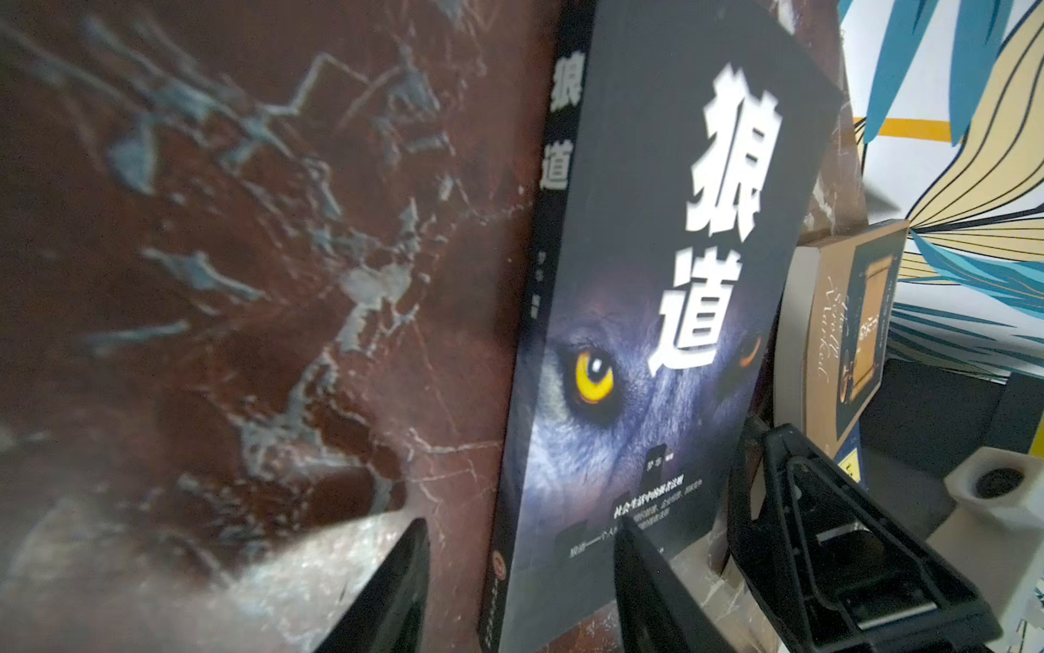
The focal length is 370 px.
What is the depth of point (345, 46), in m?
0.066
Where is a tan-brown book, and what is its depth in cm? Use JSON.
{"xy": [839, 293], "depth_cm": 23.6}
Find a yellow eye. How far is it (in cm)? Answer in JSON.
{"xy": [592, 365], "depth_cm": 11.0}
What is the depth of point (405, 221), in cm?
8.1
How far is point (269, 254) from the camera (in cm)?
6.8
